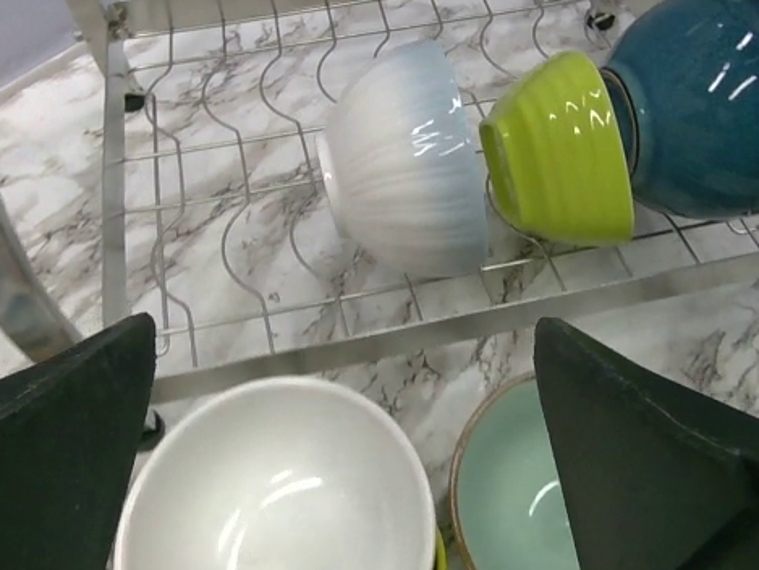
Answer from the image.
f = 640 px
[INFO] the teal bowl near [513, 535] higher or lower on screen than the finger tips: Lower.
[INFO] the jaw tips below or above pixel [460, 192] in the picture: Below.
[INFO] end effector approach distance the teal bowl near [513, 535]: 1 centimetre.
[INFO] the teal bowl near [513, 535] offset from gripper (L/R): Right 8 centimetres.
